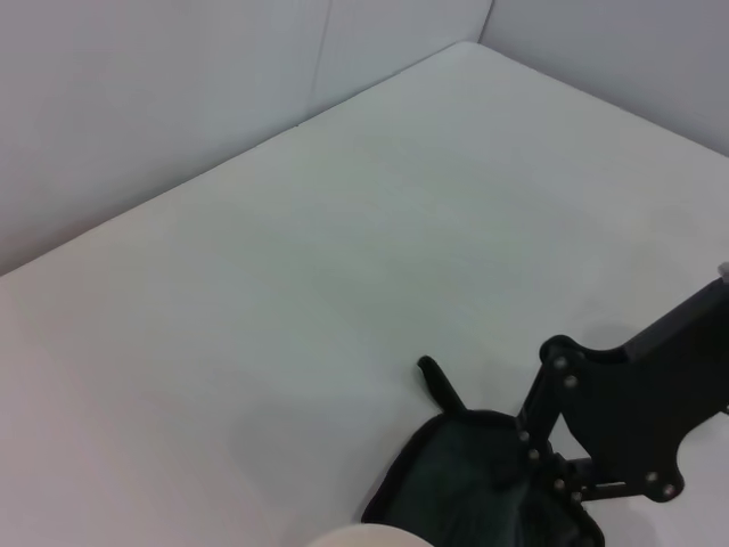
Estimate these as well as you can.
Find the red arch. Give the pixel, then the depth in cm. I can't spot any red arch.
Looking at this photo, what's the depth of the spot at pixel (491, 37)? approx. 92.6 cm
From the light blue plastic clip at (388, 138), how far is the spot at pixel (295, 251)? I can't tell, because I don't see any light blue plastic clip.
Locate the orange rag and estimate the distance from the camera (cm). This image doesn't seem to have an orange rag in it.
